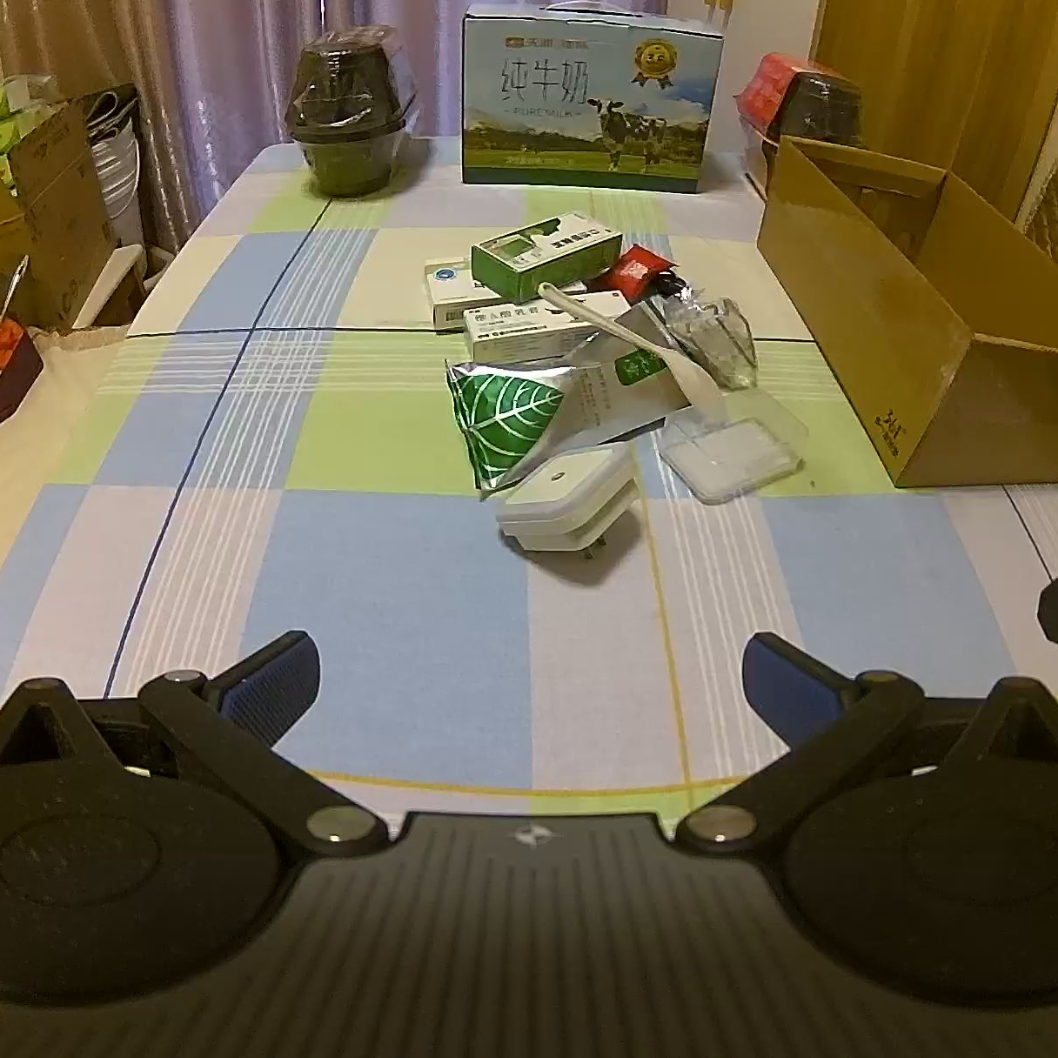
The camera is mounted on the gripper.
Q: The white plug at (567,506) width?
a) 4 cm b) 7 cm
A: b) 7 cm
